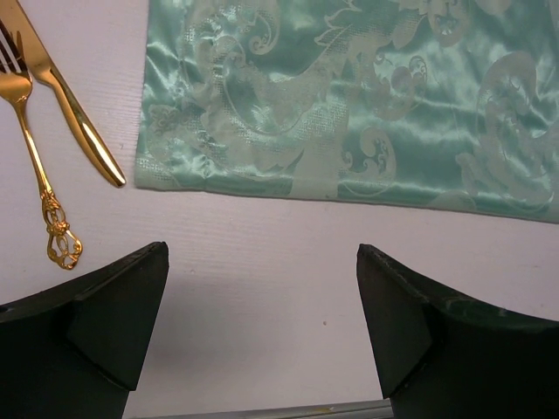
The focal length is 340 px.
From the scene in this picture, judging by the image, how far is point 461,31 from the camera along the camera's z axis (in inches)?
14.78

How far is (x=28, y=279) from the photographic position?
27.3 cm

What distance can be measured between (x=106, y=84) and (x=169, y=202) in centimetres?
11.1

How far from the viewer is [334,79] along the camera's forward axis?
33.4cm

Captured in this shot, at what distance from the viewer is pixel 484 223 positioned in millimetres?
402

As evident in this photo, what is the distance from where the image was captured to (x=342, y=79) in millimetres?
337

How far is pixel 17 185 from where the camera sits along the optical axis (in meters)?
0.269

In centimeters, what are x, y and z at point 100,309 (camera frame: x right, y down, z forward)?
(-4.8, 2.7, 9.4)

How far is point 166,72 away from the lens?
293 mm

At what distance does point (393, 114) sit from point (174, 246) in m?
0.258

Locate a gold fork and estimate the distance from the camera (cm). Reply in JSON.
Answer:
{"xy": [35, 167], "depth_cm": 27.0}

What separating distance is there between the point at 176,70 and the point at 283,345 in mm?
274

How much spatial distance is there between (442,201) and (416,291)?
324 mm

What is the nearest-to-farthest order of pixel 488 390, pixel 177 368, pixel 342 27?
pixel 488 390, pixel 177 368, pixel 342 27

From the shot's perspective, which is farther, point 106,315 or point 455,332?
point 106,315

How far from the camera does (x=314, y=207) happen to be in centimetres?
34.1

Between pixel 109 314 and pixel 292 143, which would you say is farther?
pixel 292 143

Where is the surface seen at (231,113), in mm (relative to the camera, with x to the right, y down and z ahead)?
(-37, -89, 307)
